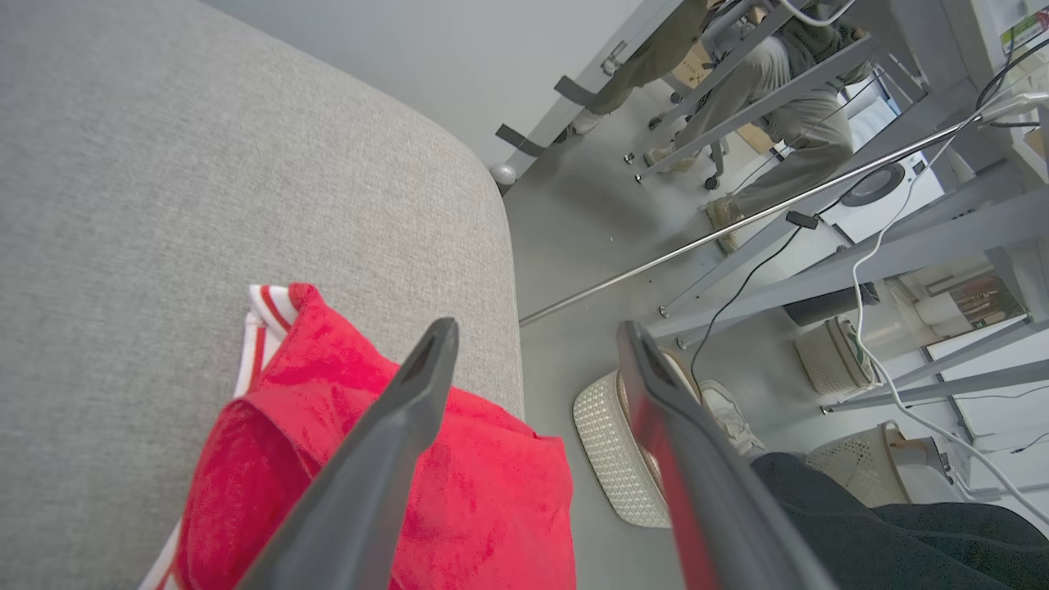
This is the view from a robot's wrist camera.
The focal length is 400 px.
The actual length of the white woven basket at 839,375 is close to 0.286 m.
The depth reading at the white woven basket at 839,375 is 1.571 m.
